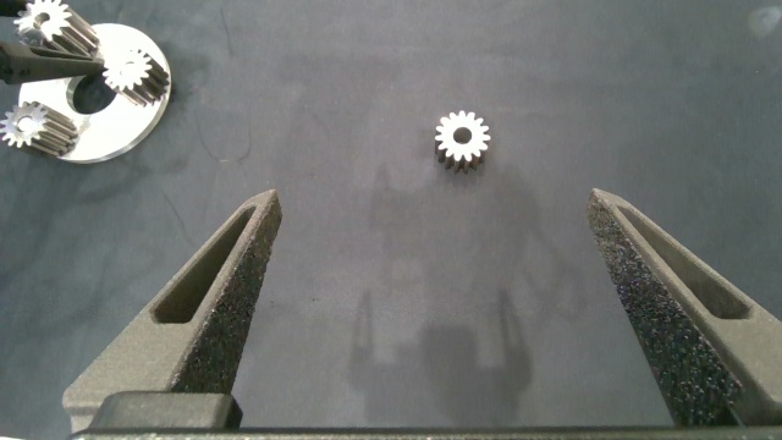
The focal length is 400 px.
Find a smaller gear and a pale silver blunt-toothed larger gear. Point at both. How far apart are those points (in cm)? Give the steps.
Smaller gear: pixel (39, 128), depth ≈ 31.5 cm
Pale silver blunt-toothed larger gear: pixel (462, 138), depth ≈ 31.3 cm
Difference in the image plane ≈ 33.7 cm
Depth difference = 31.5 - 31.3 = 0.2 cm
Straight-line distance = sqrt(difference in the image plane^2 + depth difference^2) = sqrt(33.7^2 + 0.2^2) = 33.7 cm
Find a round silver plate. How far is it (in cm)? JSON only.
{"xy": [113, 128], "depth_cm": 34.5}
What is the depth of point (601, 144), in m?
0.322
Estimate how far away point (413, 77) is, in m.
0.348
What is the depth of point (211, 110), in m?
0.354
